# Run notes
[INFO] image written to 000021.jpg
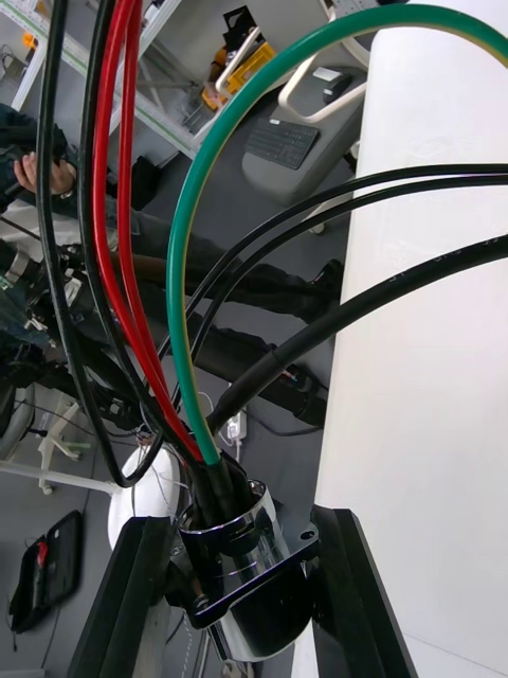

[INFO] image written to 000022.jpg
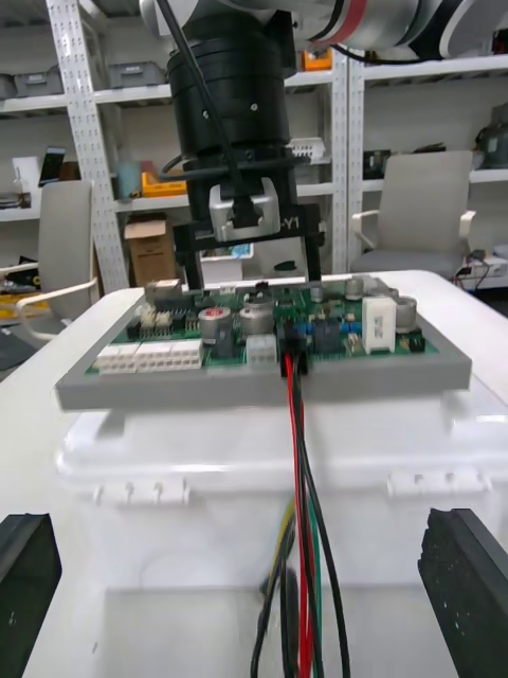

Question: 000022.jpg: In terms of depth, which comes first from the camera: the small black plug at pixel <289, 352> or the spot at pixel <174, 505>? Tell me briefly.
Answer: The small black plug at pixel <289, 352>.

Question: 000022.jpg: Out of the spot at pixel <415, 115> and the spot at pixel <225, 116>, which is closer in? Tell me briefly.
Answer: The spot at pixel <225, 116>, I think.

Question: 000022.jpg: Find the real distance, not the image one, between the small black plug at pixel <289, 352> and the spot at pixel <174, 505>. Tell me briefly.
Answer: Roughly 11.1 cm.

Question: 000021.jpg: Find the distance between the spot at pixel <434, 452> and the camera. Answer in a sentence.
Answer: The depth is 36.8 cm.

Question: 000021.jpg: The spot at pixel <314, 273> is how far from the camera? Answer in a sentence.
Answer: It's roughly 175.6 cm from the lens.

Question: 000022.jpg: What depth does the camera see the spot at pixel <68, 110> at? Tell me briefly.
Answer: Roughly 212.4 cm from the viewpoint.

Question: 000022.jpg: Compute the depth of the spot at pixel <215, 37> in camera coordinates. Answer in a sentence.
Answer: The camera is 27.7 cm from the spot at pixel <215, 37>.

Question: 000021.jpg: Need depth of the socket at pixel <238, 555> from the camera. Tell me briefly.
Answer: 8.7 cm.

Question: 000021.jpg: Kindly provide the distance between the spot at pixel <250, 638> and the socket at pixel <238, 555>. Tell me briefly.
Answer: Close to 1.7 cm.

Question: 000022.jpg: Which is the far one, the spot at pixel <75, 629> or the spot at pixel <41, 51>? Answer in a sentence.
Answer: The spot at pixel <41, 51> is more distant.

